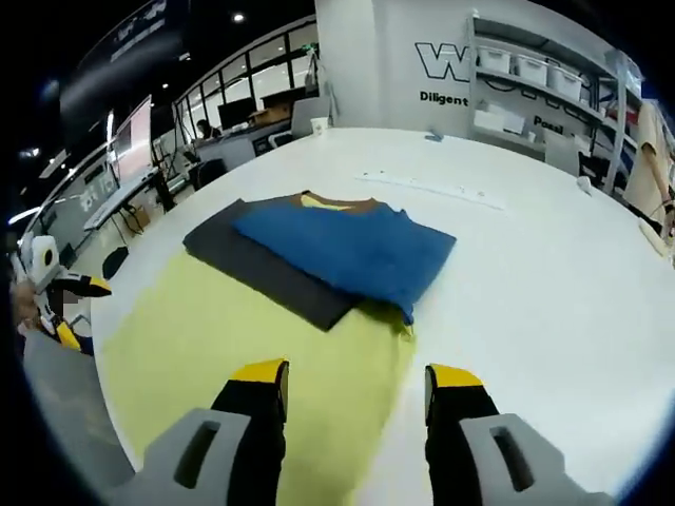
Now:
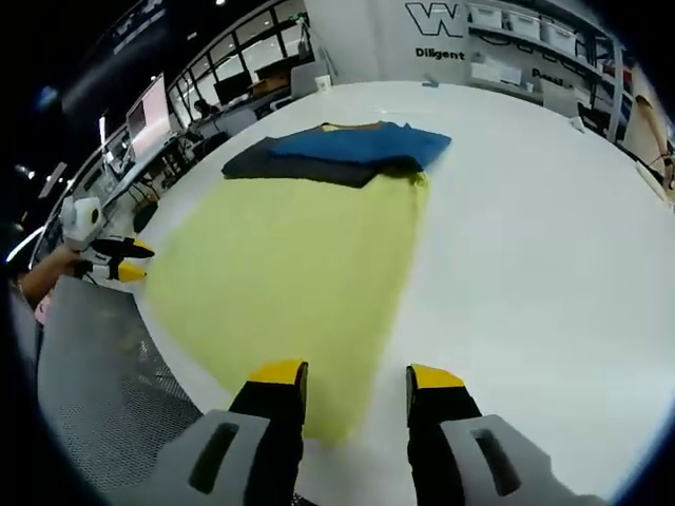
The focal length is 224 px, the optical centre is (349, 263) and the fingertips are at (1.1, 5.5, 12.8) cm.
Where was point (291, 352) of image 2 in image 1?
out of view
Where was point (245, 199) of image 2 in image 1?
[202, 290]
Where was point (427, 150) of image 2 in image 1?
[423, 268]
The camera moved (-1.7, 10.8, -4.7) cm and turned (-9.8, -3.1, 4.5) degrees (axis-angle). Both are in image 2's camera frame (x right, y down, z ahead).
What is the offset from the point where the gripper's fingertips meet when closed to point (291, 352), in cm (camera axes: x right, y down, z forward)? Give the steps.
In image 1: out of view, so can't triangulate
Depth ≈ 14.3 cm
Right of the camera ≈ -4.1 cm
Down from the camera ≈ 6.2 cm
From the fingertips = (right, down, depth) − fingertips = (-4.1, 6.2, 14.3) − (1.1, 5.5, 12.8) = (-5.2, 0.7, 1.5) cm
Would the fingertips close on that exact spot? no
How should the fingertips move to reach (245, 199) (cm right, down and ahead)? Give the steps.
In image 1: (202, 290)
Lens distortion: too large to triangulate
Depth ≈ 28.0 cm
Right of the camera ≈ -14.7 cm
Down from the camera ≈ -9.0 cm
From the fingertips = (right, down, depth) − fingertips = (-14.7, -9.0, 28.0) − (1.1, 5.5, 12.8) = (-15.8, -14.5, 15.2) cm
Would the fingertips close on that exact spot? no
